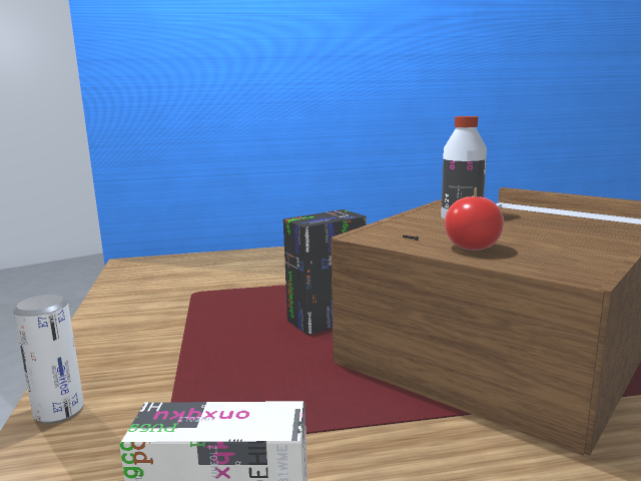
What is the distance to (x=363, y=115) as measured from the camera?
1.21 metres

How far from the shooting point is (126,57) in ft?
3.59

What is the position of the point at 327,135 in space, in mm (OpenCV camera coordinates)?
(14, -230, 1207)

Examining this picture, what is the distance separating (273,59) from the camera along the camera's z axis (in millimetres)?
1146

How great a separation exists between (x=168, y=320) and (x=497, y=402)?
1.698 feet

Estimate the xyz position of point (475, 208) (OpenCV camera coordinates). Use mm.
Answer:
(165, -34, 585)

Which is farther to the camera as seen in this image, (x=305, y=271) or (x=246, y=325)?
(x=246, y=325)

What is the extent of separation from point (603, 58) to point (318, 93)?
26.59 inches

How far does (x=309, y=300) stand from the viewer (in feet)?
2.58

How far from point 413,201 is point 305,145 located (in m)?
0.29

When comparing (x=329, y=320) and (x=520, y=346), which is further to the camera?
(x=329, y=320)

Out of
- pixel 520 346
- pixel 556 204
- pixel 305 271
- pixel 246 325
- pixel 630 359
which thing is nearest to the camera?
pixel 520 346

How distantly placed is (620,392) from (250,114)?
2.804 feet

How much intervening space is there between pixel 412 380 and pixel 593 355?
0.21m

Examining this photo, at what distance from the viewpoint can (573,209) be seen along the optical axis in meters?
0.96

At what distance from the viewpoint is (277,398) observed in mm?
638

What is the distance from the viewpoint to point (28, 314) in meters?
0.57

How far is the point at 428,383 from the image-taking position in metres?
0.63

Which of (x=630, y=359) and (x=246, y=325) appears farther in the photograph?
(x=246, y=325)

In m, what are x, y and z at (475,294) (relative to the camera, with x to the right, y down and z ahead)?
(0.159, 0.055, 0.564)

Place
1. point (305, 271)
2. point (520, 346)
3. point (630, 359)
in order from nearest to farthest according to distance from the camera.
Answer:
point (520, 346) → point (630, 359) → point (305, 271)

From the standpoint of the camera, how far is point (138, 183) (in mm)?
1163

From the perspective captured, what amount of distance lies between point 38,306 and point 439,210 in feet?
1.76
